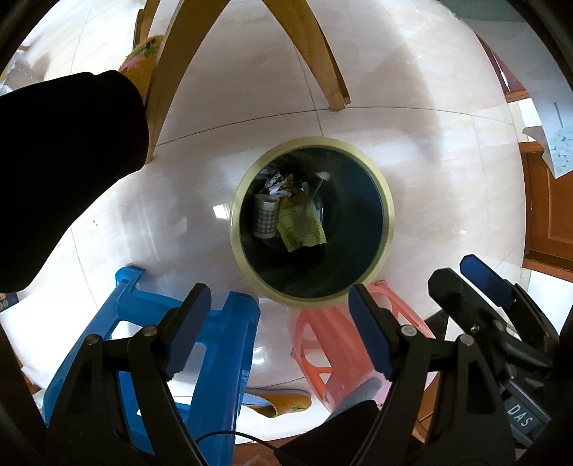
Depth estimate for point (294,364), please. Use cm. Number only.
62.6
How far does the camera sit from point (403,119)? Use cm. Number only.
61.7
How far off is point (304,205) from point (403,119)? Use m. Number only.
0.503
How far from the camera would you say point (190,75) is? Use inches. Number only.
19.1
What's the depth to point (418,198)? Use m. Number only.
0.665
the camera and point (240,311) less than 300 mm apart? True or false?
false
